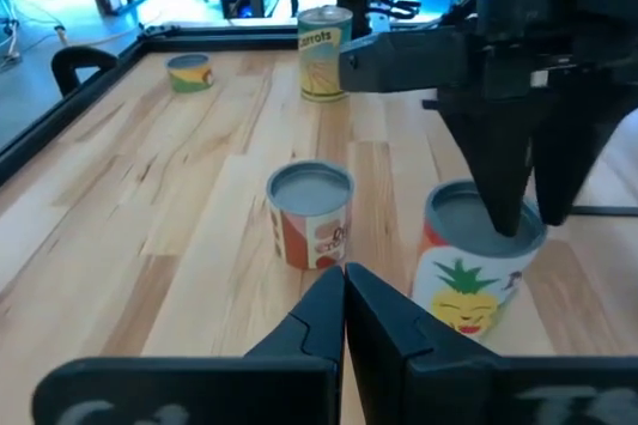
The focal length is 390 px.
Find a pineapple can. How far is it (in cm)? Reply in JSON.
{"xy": [475, 261], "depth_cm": 18.8}
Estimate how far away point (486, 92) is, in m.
0.150
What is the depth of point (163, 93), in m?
0.549
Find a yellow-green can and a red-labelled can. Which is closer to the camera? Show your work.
Yellow-green can: at (188, 66), depth: about 54.0 cm
Red-labelled can: at (310, 186), depth: about 29.3 cm
Compare the depths: 29.3 < 54.0
Closer: red-labelled can
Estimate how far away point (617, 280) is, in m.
0.278
